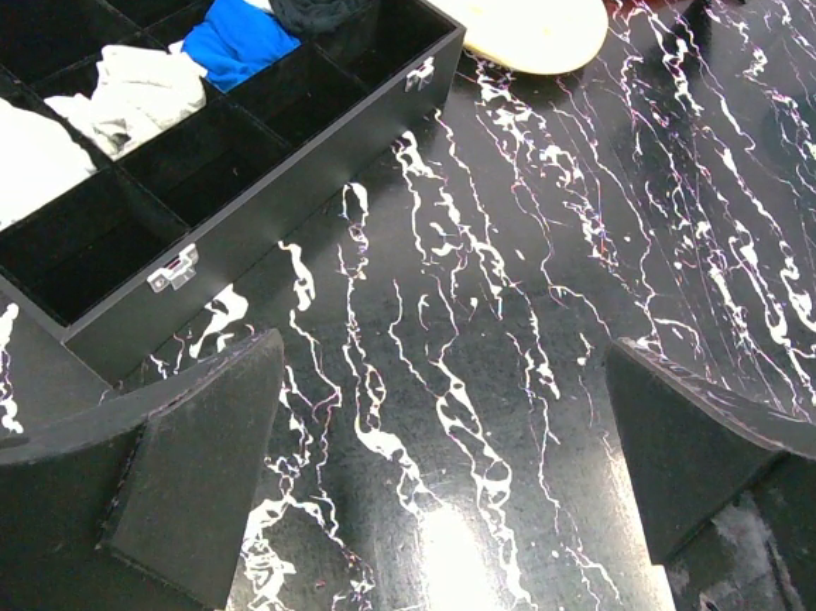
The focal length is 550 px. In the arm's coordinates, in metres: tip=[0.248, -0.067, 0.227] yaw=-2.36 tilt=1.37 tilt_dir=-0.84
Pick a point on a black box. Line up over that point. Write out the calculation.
Black box: pixel (117, 261)
Spot straight below the gripper: (372, 477)
Offset right in the image ≈ -0.175 m
Offset up in the image ≈ 0.123 m
Image right, in the arm's axes = (cos(yaw), sin(yaw)) = (cos(-2.36), sin(-2.36)) = (-0.710, -0.704)
Image up, in the arm's axes = (-sin(yaw), cos(yaw)) = (0.704, -0.710)
Move = offset right × image right + offset up × image up = -0.175 × (-0.710, -0.704) + 0.123 × (0.704, -0.710) = (0.211, 0.036) m
New position = tip + move = (0.248, -0.067) + (0.211, 0.036) = (0.459, -0.031) m
Distance to move = √(0.211² + 0.036²) = 0.214 m
Lined up before moving (within 0.02 m)? 0.214 ≥ 0.02, so no
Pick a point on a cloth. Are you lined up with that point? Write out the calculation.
Cloth: pixel (236, 41)
Spot straight below the gripper: (372, 477)
Offset right in the image ≈ -0.127 m
Offset up in the image ≈ 0.287 m
Image right, in the arm's axes = (cos(yaw), sin(yaw)) = (cos(-2.36), sin(-2.36)) = (-0.710, -0.704)
Image up, in the arm's axes = (-sin(yaw), cos(yaw)) = (0.704, -0.710)
Move = offset right × image right + offset up × image up = -0.127 × (-0.710, -0.704) + 0.287 × (0.704, -0.710) = (0.292, -0.114) m
New position = tip + move = (0.248, -0.067) + (0.292, -0.114) = (0.540, -0.181) m
Distance to move = √(0.292² + (-0.114)²) = 0.313 m
Lined up (within 0.02 m)? 0.313 ≥ 0.02, so no
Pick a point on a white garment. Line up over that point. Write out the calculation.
White garment: pixel (148, 91)
Spot straight below the gripper: (372, 477)
Offset right in the image ≈ -0.168 m
Offset up in the image ≈ 0.222 m
Image right, in the arm's axes = (cos(yaw), sin(yaw)) = (cos(-2.36), sin(-2.36)) = (-0.710, -0.704)
Image up, in the arm's axes = (-sin(yaw), cos(yaw)) = (0.704, -0.710)
Move = offset right × image right + offset up × image up = -0.168 × (-0.710, -0.704) + 0.222 × (0.704, -0.710) = (0.276, -0.039) m
New position = tip + move = (0.248, -0.067) + (0.276, -0.039) = (0.524, -0.106) m
Distance to move = √(0.276² + (-0.039)²) = 0.279 m
Lined up before moving (within 0.02 m)? 0.279 ≥ 0.02, so no
